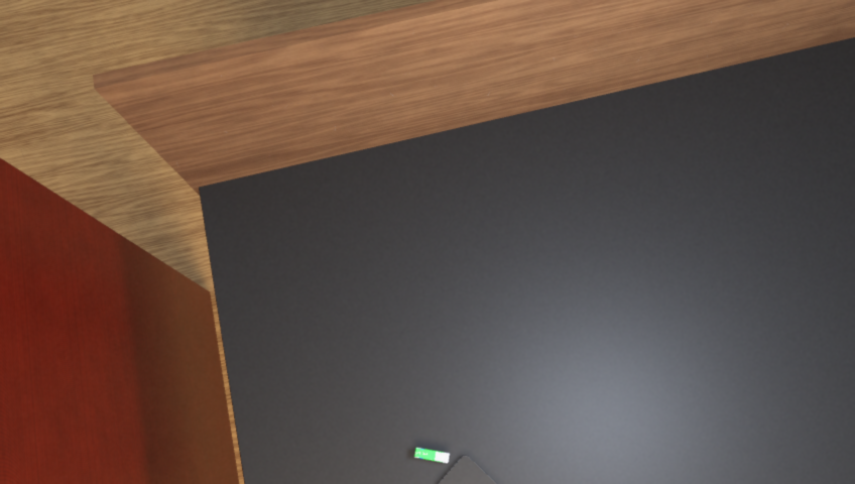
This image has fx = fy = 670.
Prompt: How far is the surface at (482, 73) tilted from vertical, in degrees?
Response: 0°

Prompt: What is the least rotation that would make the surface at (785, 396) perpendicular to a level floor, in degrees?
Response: 90°

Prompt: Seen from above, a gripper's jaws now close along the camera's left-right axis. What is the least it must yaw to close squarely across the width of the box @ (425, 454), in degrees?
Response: 77°

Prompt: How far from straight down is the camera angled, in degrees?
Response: 16°

